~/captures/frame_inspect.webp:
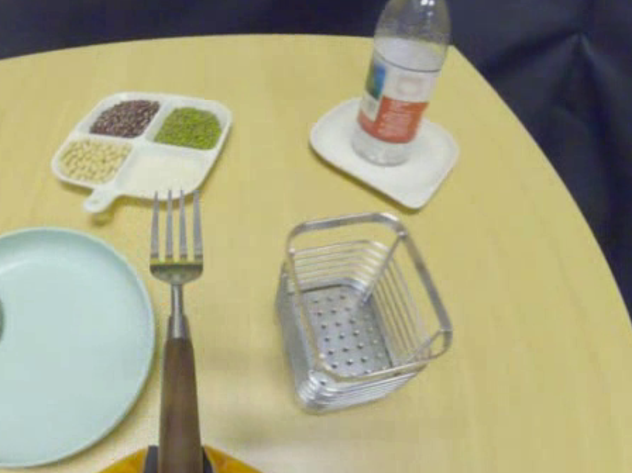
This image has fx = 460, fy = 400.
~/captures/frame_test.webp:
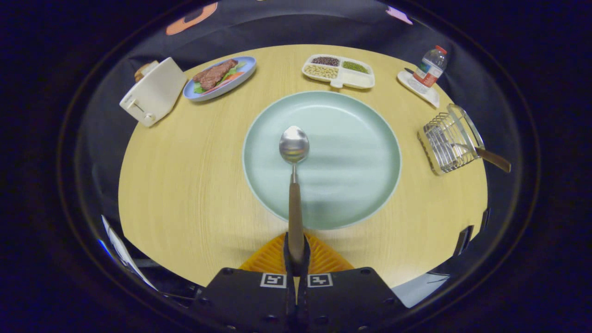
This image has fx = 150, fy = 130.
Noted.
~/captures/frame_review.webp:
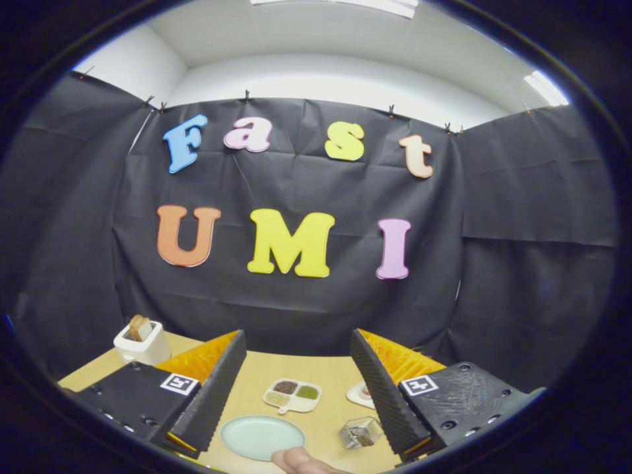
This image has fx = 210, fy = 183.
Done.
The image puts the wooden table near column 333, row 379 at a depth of 57.8 cm.
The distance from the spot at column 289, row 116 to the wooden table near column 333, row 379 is 134.3 cm.
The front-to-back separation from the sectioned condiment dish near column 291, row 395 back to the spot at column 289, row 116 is 46.2 cm.
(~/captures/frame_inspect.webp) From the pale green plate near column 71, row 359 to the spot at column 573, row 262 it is 45.2 cm.
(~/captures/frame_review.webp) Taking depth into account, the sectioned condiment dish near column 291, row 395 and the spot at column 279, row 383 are 7.7 cm apart.
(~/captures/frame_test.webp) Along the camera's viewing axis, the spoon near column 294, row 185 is 15.7 cm out.
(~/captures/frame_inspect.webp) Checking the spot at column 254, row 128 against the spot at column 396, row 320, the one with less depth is the spot at column 396, row 320.
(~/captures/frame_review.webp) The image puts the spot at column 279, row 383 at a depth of 51.2 cm.
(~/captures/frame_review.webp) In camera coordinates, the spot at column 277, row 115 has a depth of 91.0 cm.
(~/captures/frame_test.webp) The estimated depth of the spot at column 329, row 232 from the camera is 16.5 cm.
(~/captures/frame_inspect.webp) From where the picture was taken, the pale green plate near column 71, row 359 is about 27.3 cm away.
